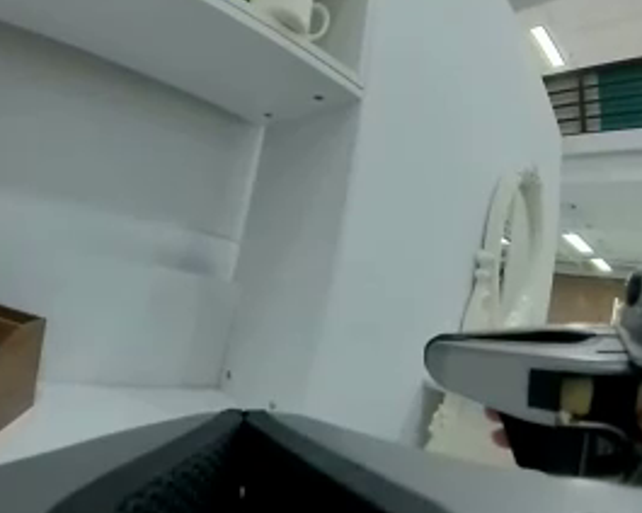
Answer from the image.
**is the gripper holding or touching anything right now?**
it doesn't look like the gripper is holding anything.

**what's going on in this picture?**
a gripper's camera looks up at a white shelf unit with a mug on the upper shelf and a brown box lower down, while an ornate cream mirror and another device show on the right.

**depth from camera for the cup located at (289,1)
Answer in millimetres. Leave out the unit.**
395

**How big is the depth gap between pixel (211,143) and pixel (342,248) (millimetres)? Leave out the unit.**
117

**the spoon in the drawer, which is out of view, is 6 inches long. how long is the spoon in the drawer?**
the spoon in the drawer is 6 inches long.

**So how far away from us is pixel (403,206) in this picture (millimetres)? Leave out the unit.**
953

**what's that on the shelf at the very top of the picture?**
a white mug

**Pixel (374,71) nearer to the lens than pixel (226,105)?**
yes

